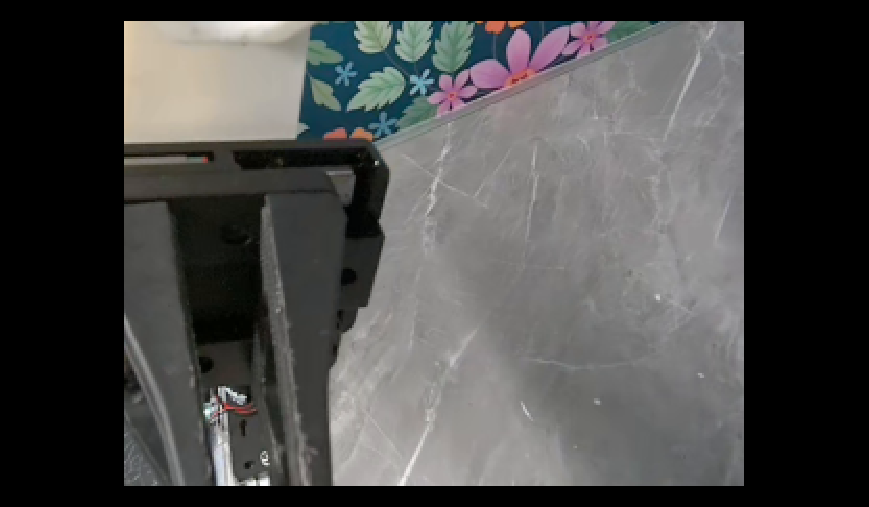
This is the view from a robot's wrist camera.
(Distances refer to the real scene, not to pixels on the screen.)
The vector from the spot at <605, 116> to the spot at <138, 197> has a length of 60.4 cm.
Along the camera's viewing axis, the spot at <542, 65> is 80.1 cm out.
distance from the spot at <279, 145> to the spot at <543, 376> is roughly 38.0 cm
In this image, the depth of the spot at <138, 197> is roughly 11.6 cm.
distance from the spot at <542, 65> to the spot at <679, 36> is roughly 14.9 cm
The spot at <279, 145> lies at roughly 14.9 cm from the camera.
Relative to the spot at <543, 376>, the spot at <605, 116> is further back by 17.6 cm.
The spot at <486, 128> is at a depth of 68.2 cm.
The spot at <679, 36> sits 72.1 cm from the camera.
